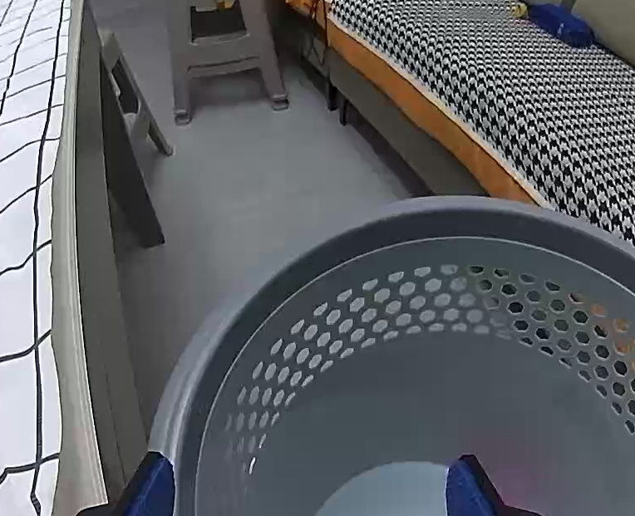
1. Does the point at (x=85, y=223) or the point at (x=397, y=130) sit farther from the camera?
the point at (x=397, y=130)
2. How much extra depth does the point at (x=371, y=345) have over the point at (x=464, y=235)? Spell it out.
four centimetres
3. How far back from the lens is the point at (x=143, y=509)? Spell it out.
nine centimetres
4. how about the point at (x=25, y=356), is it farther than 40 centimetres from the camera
no
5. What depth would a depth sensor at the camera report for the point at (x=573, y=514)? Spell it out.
twenty-seven centimetres
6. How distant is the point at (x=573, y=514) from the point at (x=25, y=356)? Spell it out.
thirty-two centimetres
